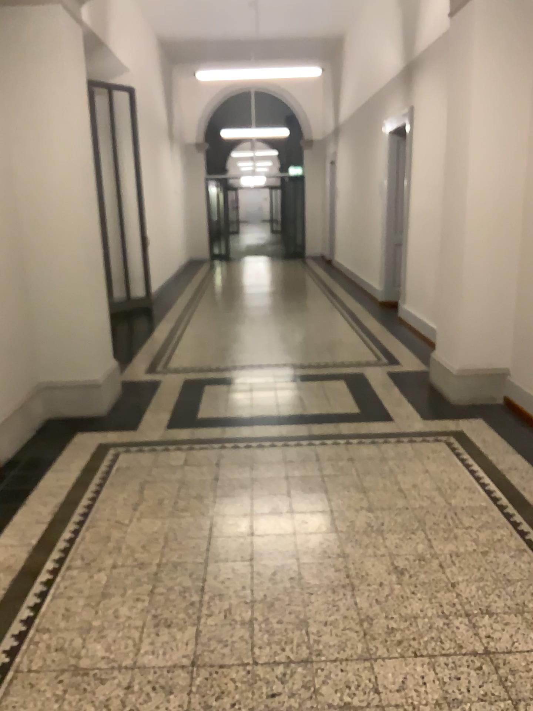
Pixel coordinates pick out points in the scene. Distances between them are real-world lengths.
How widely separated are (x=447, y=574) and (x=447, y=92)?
137 inches

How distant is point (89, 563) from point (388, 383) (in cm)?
302

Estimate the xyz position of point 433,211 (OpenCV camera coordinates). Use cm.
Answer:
(137, -112, 491)

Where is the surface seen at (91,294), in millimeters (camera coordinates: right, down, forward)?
(-1299, -398, 4484)

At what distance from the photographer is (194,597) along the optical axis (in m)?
2.37

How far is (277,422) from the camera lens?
4254 mm

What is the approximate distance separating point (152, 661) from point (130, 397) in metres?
2.96

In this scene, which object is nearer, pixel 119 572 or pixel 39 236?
pixel 119 572

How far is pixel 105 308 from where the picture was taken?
4.67 metres

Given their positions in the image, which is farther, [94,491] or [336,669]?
[94,491]

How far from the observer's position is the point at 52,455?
12.3 feet

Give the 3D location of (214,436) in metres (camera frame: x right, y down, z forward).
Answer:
(-0.35, 0.60, 4.05)

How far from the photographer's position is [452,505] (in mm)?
3021

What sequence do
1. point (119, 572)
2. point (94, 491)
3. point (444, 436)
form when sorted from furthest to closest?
point (444, 436), point (94, 491), point (119, 572)

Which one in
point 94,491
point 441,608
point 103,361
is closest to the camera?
point 441,608

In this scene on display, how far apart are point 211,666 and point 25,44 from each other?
378 cm

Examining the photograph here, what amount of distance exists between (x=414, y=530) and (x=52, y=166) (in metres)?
3.24

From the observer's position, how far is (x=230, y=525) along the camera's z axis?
2.91m

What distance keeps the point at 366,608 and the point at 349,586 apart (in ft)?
0.47

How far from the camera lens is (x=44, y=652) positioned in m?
2.11

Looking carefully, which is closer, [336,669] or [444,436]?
[336,669]

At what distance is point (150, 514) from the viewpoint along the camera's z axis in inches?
119

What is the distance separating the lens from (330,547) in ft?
8.84
